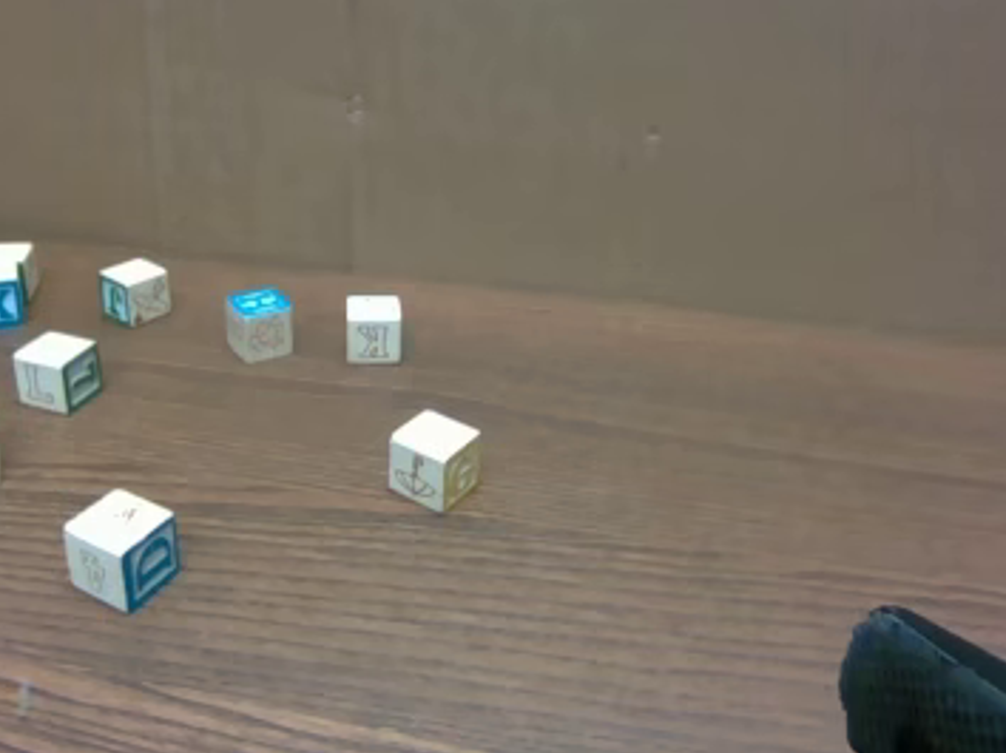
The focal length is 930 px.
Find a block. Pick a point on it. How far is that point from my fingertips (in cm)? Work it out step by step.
Where the fingertips would meet: at (404, 653), depth ≈ 9.5 cm
Block: at (120, 541), depth ≈ 34.2 cm
Forward = object depth - fingertip depth = 34.2 - 9.5 = 24.7 cm
Right of the fingertips ≈ -10.6 cm
Down from the fingertips ≈ 5.0 cm
Straight-line distance = sqrt(forward^2 + right^2 + down^2) = sqrt(24.7^2 + (-10.6)^2 + 5.0^2) = 27.3 cm
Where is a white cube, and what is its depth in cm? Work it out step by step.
Position in the image: (436, 450)
Opposite edges: (392, 439), (478, 482)
Apparent size = sqrt((478 - 392)^2 + (482 - 439)^2) = 96 px
Physical size ≈ 4.5 cm
Distance from the camera = focal length * physical size / apparent size = 930 * 4.5 / 96 = 43.6 cm
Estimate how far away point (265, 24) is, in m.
0.60
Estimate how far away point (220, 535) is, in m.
0.39
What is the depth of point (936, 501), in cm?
42.5
